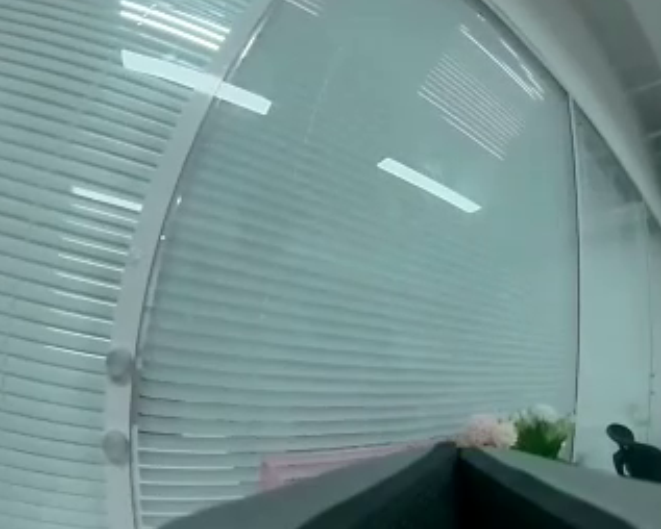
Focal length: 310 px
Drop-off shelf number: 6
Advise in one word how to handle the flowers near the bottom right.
Gently
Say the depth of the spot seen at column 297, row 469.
approximately 383 millimeters
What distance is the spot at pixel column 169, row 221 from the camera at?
approximately 428 millimeters
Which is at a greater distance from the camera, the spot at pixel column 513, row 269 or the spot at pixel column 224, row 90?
the spot at pixel column 513, row 269
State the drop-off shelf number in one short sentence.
The drop-off shelf number is 6.
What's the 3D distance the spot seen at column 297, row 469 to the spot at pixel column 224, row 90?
approximately 547 millimeters
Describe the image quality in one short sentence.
The image is somewhat soft and has a greenish-blue tint.
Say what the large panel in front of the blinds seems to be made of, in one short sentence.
It seems to be made of glass.
